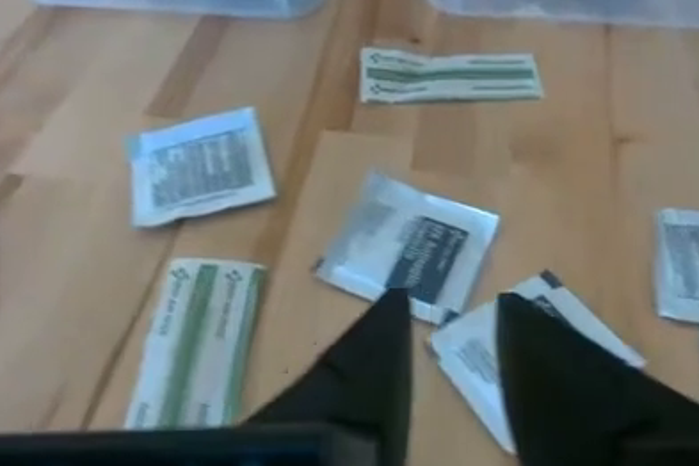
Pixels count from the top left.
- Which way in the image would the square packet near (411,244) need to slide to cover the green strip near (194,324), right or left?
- Left
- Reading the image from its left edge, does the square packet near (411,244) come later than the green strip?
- Yes
